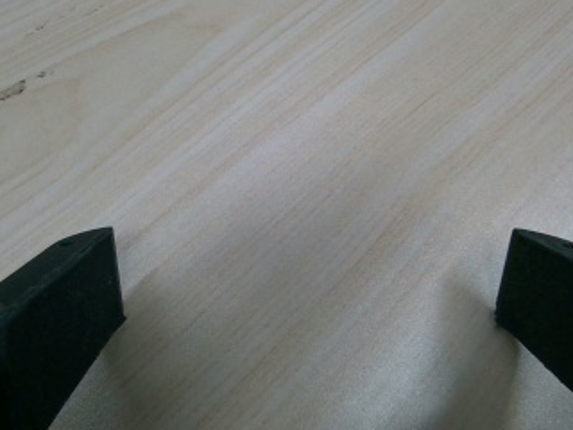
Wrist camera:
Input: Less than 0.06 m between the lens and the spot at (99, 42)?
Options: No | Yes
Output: No
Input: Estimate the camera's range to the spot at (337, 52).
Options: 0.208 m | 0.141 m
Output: 0.141 m
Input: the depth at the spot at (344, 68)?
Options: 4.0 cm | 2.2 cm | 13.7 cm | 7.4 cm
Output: 13.7 cm
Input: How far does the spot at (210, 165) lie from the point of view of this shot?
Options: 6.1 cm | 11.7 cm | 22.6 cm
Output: 11.7 cm
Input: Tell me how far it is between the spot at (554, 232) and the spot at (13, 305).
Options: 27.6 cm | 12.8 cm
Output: 12.8 cm
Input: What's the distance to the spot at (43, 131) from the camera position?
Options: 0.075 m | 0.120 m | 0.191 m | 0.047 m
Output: 0.120 m
